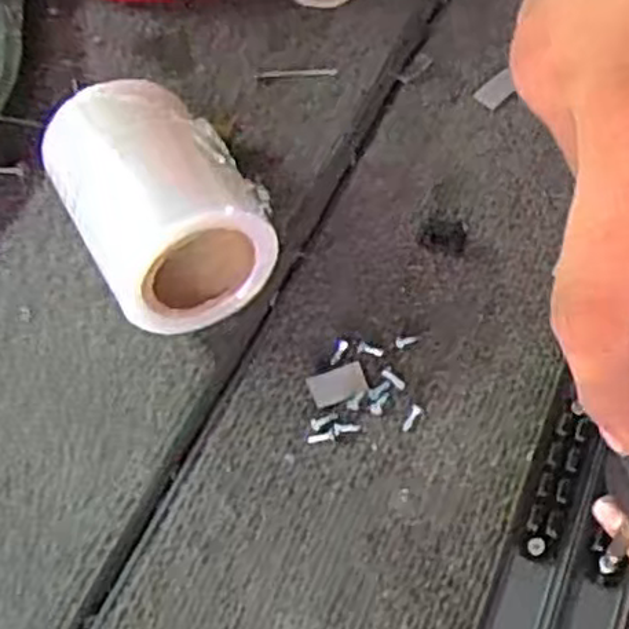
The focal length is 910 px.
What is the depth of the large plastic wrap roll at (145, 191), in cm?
44.5
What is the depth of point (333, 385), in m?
0.438
